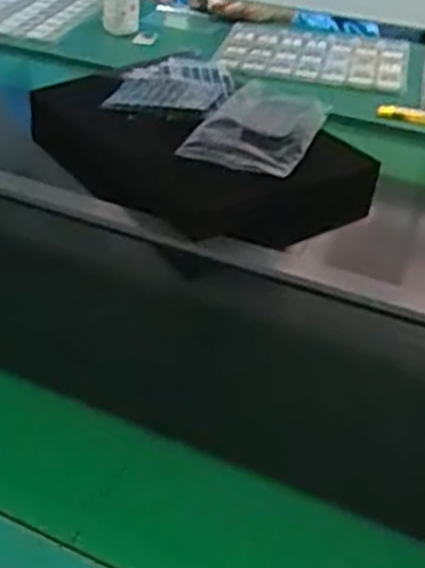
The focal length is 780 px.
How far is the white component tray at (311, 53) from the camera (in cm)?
139.4
